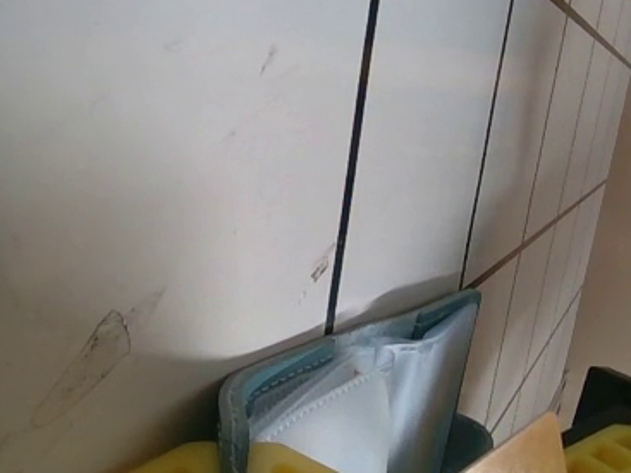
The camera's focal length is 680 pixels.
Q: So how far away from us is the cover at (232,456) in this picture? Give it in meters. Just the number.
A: 0.084
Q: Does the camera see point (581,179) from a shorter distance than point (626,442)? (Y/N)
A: N
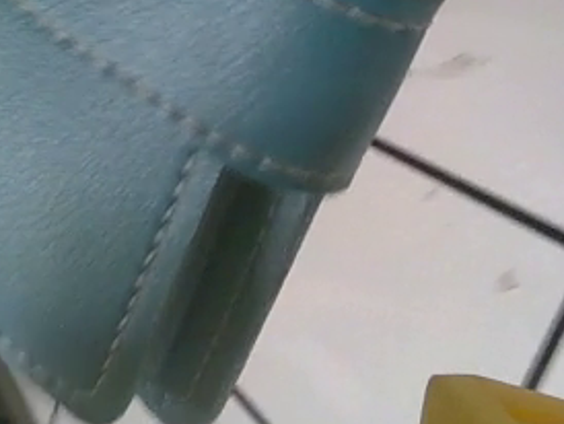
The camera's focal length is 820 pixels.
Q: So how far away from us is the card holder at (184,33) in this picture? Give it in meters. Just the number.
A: 0.074
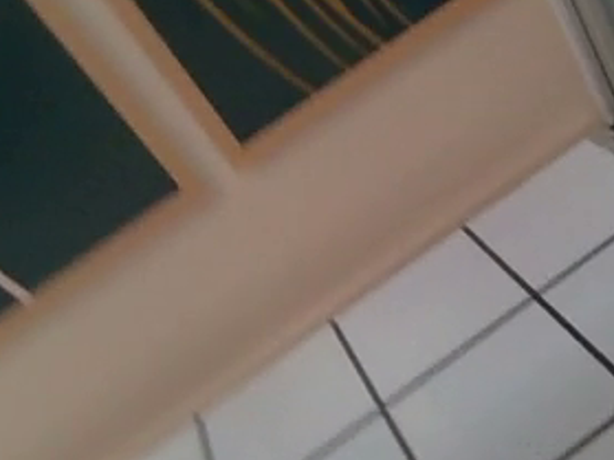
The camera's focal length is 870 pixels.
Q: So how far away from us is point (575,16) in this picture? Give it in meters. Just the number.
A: 0.528
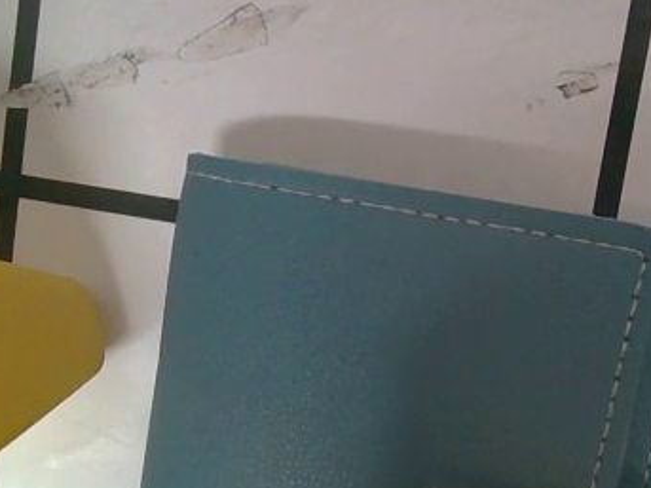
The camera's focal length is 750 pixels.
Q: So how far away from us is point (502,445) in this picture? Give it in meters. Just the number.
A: 0.108
